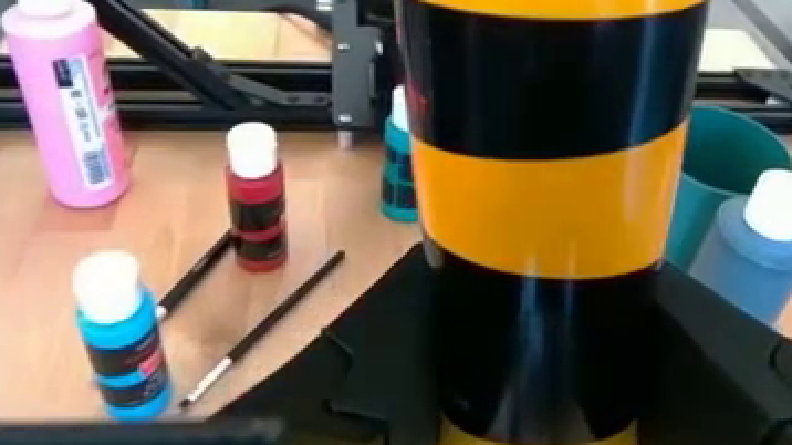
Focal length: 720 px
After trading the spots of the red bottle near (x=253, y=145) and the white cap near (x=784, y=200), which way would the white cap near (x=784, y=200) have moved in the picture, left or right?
left
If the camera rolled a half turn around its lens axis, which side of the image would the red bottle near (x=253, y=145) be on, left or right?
right
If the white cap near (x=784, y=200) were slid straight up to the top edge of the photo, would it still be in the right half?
yes
